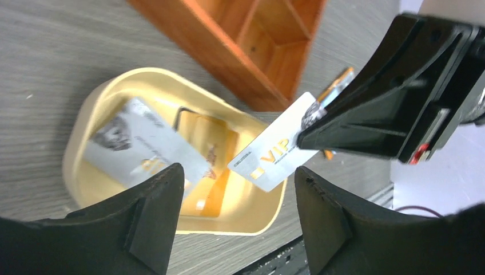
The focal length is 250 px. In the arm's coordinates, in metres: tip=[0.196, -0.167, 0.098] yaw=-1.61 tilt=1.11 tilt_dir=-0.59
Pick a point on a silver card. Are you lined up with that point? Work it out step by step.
Silver card: at (140, 149)
Going straight down, the gripper lands at: (172, 161)
Gap right in the picture ≈ -0.025 m
Gap up in the picture ≈ 0.010 m
Picture right, in the arm's axes = (cos(yaw), sin(yaw)) = (cos(-1.61), sin(-1.61)) = (-0.039, -0.999)
Picture up, in the arm's axes = (-sin(yaw), cos(yaw)) = (0.999, -0.039)
Move = gap right × picture right + gap up × picture up = -0.025 × (-0.039, -0.999) + 0.010 × (0.999, -0.039) = (0.011, 0.025) m
Goal = tip + move = (0.196, -0.167) + (0.011, 0.025) = (0.207, -0.142) m
Distance to move = √(0.011² + 0.025²) = 0.027 m
Lined up (within 0.02 m)? 0.027 ≥ 0.02, so no
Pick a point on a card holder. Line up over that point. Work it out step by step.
Card holder: at (85, 123)
Going straight down, the gripper lands at: (172, 161)
Gap right in the picture ≈ -0.070 m
Gap up in the picture ≈ 0.026 m
Picture right, in the arm's axes = (cos(yaw), sin(yaw)) = (cos(-1.61), sin(-1.61)) = (-0.039, -0.999)
Picture up, in the arm's axes = (-sin(yaw), cos(yaw)) = (0.999, -0.039)
Move = gap right × picture right + gap up × picture up = -0.070 × (-0.039, -0.999) + 0.026 × (0.999, -0.039) = (0.029, 0.069) m
Goal = tip + move = (0.196, -0.167) + (0.029, 0.069) = (0.225, -0.098) m
Distance to move = √(0.029² + 0.069²) = 0.075 m
Lined up already (within 0.02 m)? 0.075 ≥ 0.02, so no
